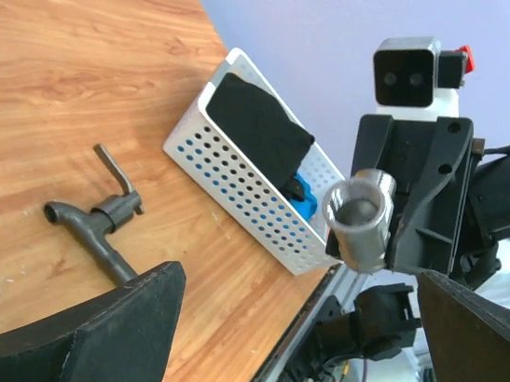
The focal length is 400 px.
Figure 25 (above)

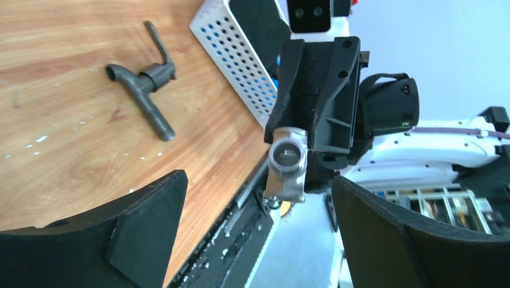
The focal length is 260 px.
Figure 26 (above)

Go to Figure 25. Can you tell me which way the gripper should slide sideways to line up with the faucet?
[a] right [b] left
b
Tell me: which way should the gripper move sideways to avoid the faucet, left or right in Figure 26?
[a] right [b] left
a
